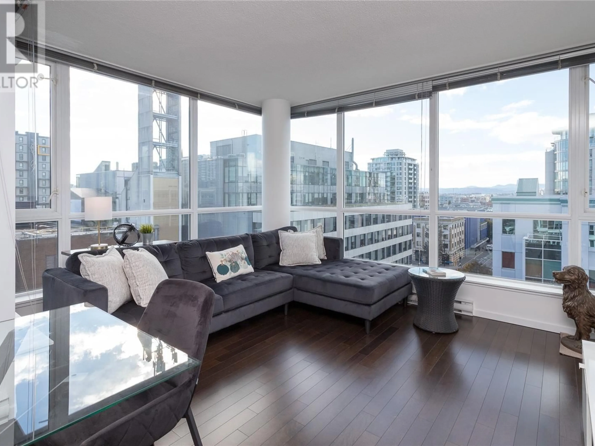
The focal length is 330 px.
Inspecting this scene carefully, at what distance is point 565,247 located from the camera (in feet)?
10.6

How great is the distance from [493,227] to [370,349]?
79.6 inches

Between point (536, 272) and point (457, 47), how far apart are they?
239 centimetres

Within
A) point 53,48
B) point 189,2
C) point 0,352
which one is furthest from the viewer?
point 53,48

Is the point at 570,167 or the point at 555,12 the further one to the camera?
the point at 570,167

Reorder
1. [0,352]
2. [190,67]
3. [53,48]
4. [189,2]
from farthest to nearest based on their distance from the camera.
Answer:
1. [190,67]
2. [53,48]
3. [189,2]
4. [0,352]

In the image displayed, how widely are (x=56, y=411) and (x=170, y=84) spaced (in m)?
3.79

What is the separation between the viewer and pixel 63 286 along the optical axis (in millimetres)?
2353

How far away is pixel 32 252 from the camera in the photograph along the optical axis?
119 inches

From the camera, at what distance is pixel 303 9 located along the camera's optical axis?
2.42 m

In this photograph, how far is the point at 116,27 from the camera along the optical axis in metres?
2.68

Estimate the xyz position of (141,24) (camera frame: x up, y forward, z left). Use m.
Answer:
(1.57, 2.64, 1.23)

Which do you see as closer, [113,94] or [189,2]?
[189,2]

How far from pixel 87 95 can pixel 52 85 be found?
0.31m

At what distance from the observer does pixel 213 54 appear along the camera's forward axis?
3186mm

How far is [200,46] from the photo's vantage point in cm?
303

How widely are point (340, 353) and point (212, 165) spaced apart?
9.99ft

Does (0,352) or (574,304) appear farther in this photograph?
(574,304)

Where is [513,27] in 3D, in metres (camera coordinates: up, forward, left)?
(1.58, 2.65, -1.75)

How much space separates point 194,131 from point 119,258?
2173mm

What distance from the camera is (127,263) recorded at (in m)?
2.66

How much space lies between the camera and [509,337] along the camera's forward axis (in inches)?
120

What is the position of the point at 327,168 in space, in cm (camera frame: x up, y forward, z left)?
(82, 497, -45)
